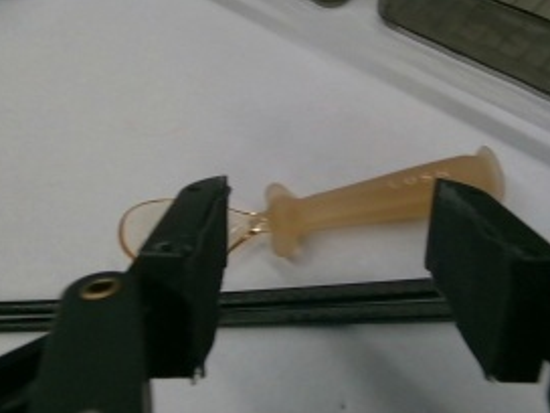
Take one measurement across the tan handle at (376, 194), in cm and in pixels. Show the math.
True size ≈ 8.0 cm
Edge pixels: (268, 224), (496, 161)
Size in pixels = √((496 - 268)² + (224 - 161)²) = 237 px
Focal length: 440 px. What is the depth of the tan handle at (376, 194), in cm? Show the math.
Distance = focal length · true size / size in pixels = 440 · 8.0 / 237 = 14.9 cm
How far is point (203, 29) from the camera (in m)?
0.232
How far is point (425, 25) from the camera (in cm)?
19.3
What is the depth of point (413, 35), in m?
0.208
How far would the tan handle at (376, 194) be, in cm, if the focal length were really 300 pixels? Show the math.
Distance = focal length · true size / size in pixels = 300 · 8.0 / 237 = 10.1 cm
